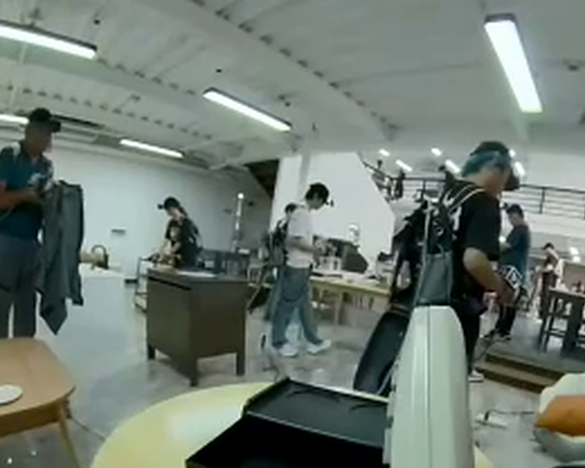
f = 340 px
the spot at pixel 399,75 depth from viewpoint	137.3 inches
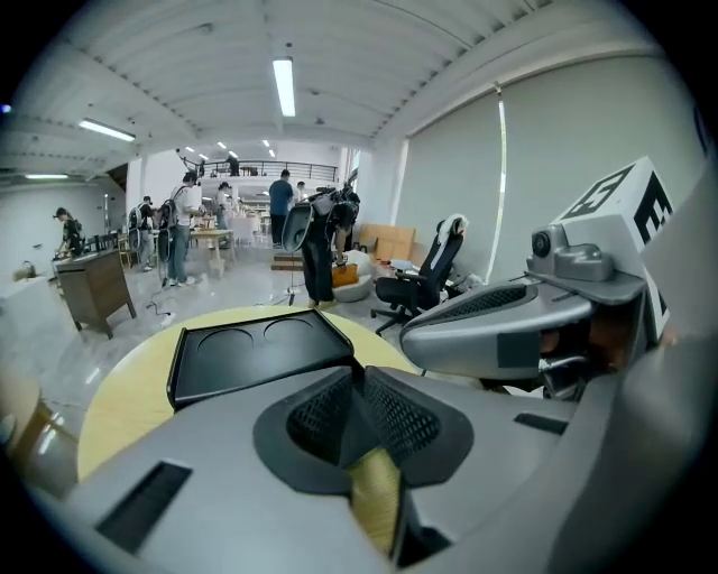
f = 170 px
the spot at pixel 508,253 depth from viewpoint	47.4 inches
